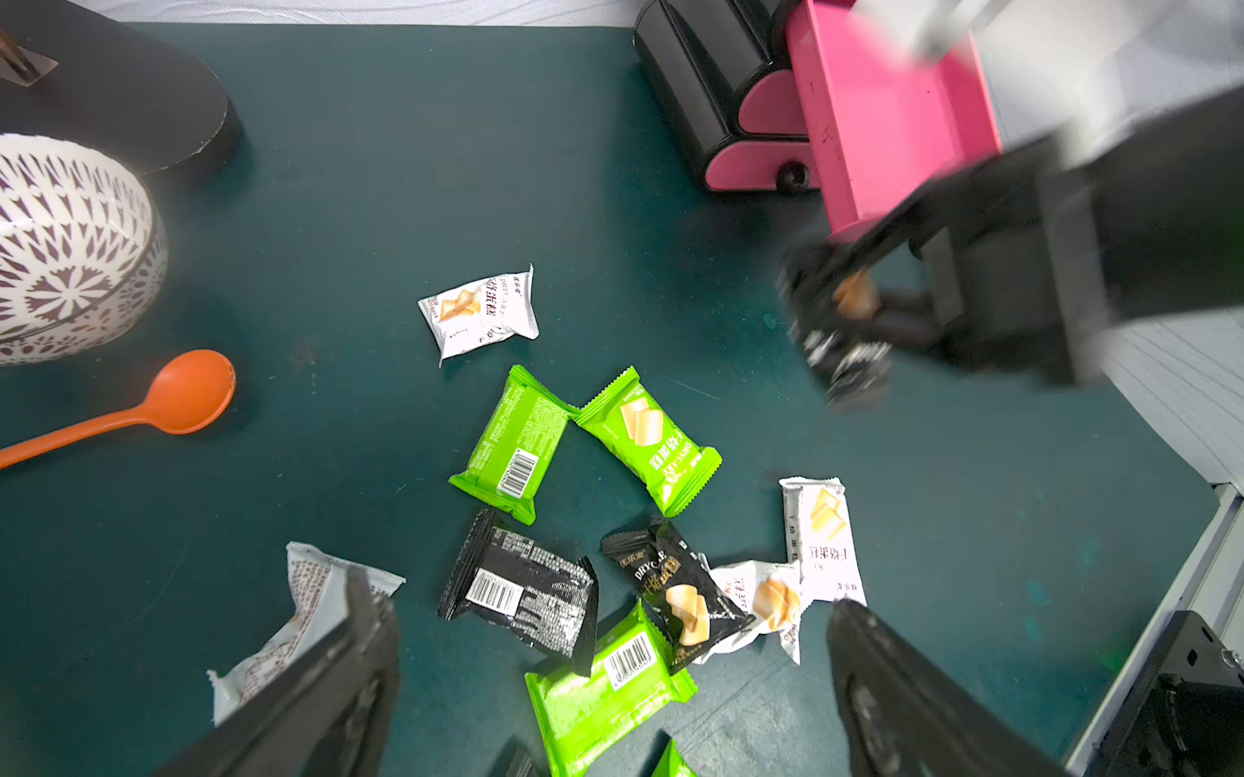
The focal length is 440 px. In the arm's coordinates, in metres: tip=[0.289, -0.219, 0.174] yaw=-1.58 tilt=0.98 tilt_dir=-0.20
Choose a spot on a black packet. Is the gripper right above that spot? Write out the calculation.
Black packet: at (520, 586)
Where the gripper would land: (538, 622)
Offset right in the image ≈ -0.010 m
Offset up in the image ≈ 0.015 m
Image right, in the arm's axes = (cos(yaw), sin(yaw)) = (cos(-1.58), sin(-1.58)) = (-0.009, -1.000)
Image up, in the arm's axes = (-sin(yaw), cos(yaw)) = (1.000, -0.009)
Move = offset right × image right + offset up × image up = -0.010 × (-0.009, -1.000) + 0.015 × (1.000, -0.009) = (0.015, 0.010) m
Goal = tip + move = (0.289, -0.219) + (0.015, 0.010) = (0.304, -0.209) m
Distance to move = √(0.015² + 0.010²) = 0.018 m
Lined up (within 0.02 m)? 0.018 < 0.02, so yes
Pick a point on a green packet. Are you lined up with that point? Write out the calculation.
Green packet: at (624, 416)
Where the gripper would land: (538, 622)
Offset right in the image ≈ 0.047 m
Offset up in the image ≈ 0.110 m
Image right, in the arm's axes = (cos(yaw), sin(yaw)) = (cos(-1.58), sin(-1.58)) = (-0.009, -1.000)
Image up, in the arm's axes = (-sin(yaw), cos(yaw)) = (1.000, -0.009)
Move = offset right × image right + offset up × image up = 0.047 × (-0.009, -1.000) + 0.110 × (1.000, -0.009) = (0.110, -0.048) m
Goal = tip + move = (0.289, -0.219) + (0.110, -0.048) = (0.399, -0.267) m
Distance to move = √(0.110² + (-0.048)²) = 0.120 m
Lined up (within 0.02 m)? 0.120 ≥ 0.02, so no
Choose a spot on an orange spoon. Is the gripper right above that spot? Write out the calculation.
Orange spoon: at (192, 386)
Where the gripper would land: (538, 622)
Offset right in the image ≈ -0.185 m
Offset up in the image ≈ 0.100 m
Image right, in the arm's axes = (cos(yaw), sin(yaw)) = (cos(-1.58), sin(-1.58)) = (-0.009, -1.000)
Image up, in the arm's axes = (-sin(yaw), cos(yaw)) = (1.000, -0.009)
Move = offset right × image right + offset up × image up = -0.185 × (-0.009, -1.000) + 0.100 × (1.000, -0.009) = (0.102, 0.184) m
Goal = tip + move = (0.289, -0.219) + (0.102, 0.184) = (0.391, -0.035) m
Distance to move = √(0.102² + 0.184²) = 0.210 m
Lined up (within 0.02 m)? 0.210 ≥ 0.02, so no
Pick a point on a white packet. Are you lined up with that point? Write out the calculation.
White packet: at (481, 311)
Where the gripper would land: (538, 622)
Offset right in the image ≈ -0.050 m
Offset up in the image ≈ 0.168 m
Image right, in the arm's axes = (cos(yaw), sin(yaw)) = (cos(-1.58), sin(-1.58)) = (-0.009, -1.000)
Image up, in the arm's axes = (-sin(yaw), cos(yaw)) = (1.000, -0.009)
Move = offset right × image right + offset up × image up = -0.050 × (-0.009, -1.000) + 0.168 × (1.000, -0.009) = (0.168, 0.048) m
Goal = tip + move = (0.289, -0.219) + (0.168, 0.048) = (0.457, -0.171) m
Distance to move = √(0.168² + 0.048²) = 0.175 m
Lined up (within 0.02 m)? 0.175 ≥ 0.02, so no
